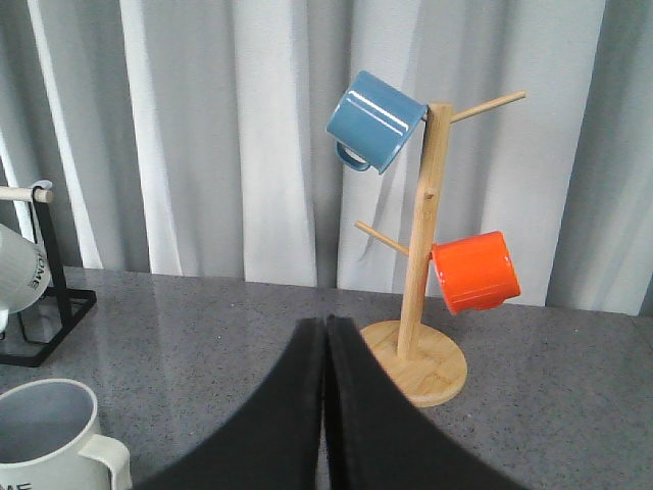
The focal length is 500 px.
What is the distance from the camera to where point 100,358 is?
558 mm

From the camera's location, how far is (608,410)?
0.51 m

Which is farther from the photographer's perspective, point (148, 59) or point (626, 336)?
point (626, 336)

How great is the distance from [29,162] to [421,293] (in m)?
0.54

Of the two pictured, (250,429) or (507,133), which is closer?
(250,429)

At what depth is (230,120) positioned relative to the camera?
2.130 ft

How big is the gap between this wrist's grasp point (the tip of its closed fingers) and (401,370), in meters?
0.45

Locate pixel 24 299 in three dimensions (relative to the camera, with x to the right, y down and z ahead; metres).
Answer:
(-0.310, 0.069, 0.528)

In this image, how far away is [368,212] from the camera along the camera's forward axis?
0.64 metres

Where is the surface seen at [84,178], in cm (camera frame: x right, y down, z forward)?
(-31.3, -7.2, 66.4)

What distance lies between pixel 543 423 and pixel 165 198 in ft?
1.66

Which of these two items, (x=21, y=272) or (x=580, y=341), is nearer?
(x=21, y=272)

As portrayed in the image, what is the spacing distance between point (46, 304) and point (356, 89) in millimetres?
466

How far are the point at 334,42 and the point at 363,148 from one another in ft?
0.68

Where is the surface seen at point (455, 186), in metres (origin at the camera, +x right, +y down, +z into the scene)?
(0.169, -0.060, 0.642)

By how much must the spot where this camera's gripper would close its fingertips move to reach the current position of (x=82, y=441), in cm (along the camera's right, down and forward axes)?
(-16.7, 11.0, 22.9)

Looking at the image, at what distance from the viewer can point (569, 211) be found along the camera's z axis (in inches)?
24.71

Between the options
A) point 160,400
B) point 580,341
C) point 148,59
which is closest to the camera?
point 160,400

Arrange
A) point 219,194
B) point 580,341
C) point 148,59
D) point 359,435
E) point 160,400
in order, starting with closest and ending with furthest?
point 359,435 → point 160,400 → point 148,59 → point 580,341 → point 219,194

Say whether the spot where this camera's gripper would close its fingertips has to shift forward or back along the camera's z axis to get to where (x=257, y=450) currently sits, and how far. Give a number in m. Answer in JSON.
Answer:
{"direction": "back", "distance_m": 0.052}

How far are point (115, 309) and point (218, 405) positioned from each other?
22.4 centimetres

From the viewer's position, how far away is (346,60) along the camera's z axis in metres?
0.60

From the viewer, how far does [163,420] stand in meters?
0.48

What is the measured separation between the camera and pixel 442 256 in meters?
0.49

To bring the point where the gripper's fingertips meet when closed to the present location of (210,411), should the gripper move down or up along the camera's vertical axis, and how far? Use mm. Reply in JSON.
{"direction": "down", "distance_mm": 142}

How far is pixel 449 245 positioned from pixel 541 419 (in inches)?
7.58

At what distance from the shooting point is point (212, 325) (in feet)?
2.03
